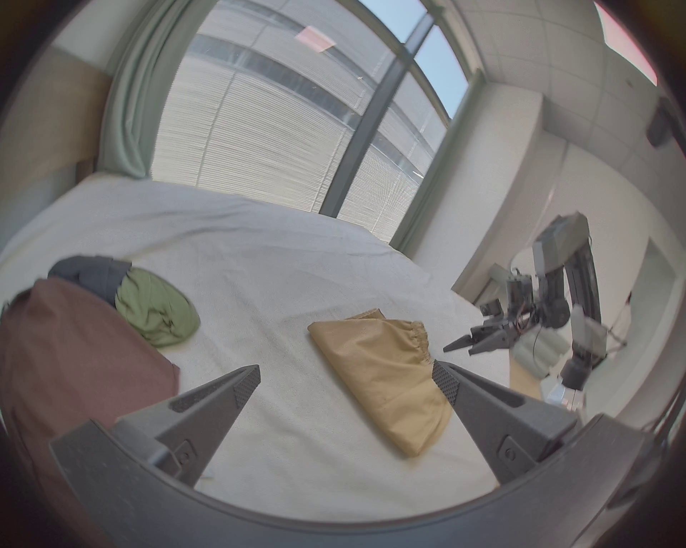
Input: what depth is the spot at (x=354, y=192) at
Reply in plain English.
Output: In this image, the depth of the spot at (x=354, y=192) is roughly 1543 mm.
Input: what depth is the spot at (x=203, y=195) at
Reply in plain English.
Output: In this image, the depth of the spot at (x=203, y=195) is roughly 683 mm.
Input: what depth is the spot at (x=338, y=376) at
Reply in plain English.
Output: In this image, the depth of the spot at (x=338, y=376) is roughly 264 mm.
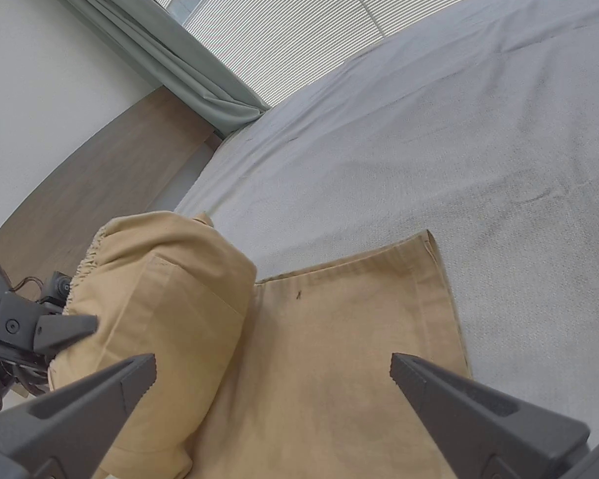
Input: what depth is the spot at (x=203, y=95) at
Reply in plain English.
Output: In this image, the depth of the spot at (x=203, y=95) is roughly 1083 mm.
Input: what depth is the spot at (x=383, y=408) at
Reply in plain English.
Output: In this image, the depth of the spot at (x=383, y=408) is roughly 149 mm.
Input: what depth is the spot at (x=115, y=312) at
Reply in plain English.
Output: In this image, the depth of the spot at (x=115, y=312) is roughly 129 mm.
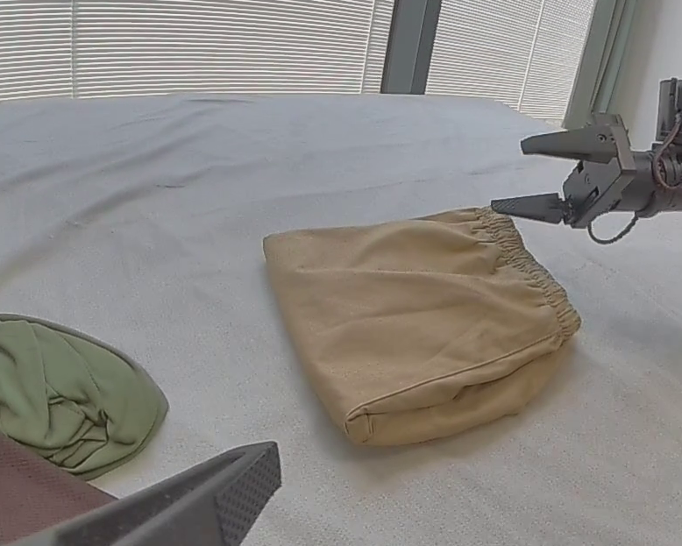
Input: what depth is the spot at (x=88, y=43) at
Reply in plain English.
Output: In this image, the depth of the spot at (x=88, y=43) is roughly 1029 mm.
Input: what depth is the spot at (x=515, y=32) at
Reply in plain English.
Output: In this image, the depth of the spot at (x=515, y=32) is roughly 1565 mm.
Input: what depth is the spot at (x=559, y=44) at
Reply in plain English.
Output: In this image, the depth of the spot at (x=559, y=44) is roughly 1687 mm.
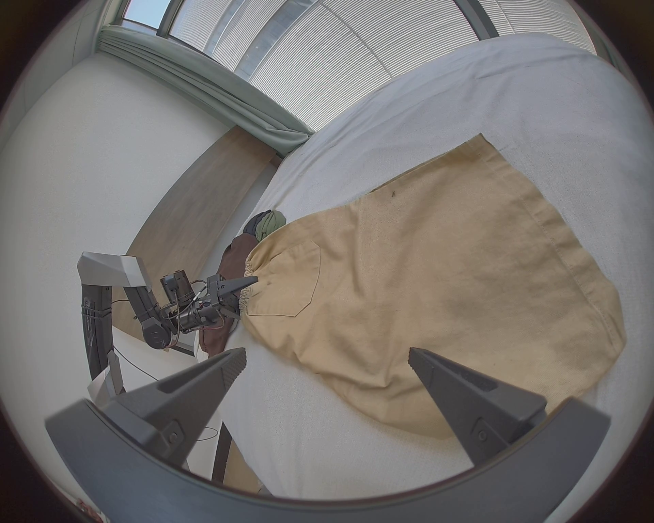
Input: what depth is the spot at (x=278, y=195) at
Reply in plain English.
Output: In this image, the depth of the spot at (x=278, y=195) is roughly 672 mm.
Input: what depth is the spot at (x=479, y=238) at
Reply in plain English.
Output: In this image, the depth of the spot at (x=479, y=238) is roughly 122 mm.
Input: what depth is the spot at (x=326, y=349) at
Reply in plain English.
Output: In this image, the depth of the spot at (x=326, y=349) is roughly 160 mm.
